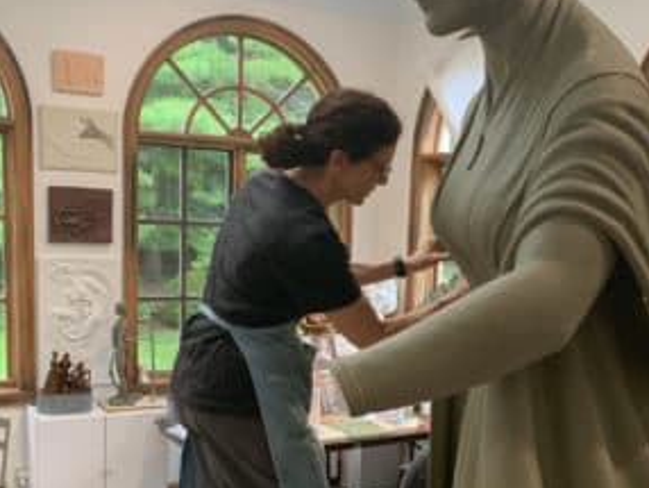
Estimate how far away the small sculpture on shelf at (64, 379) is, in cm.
427.3
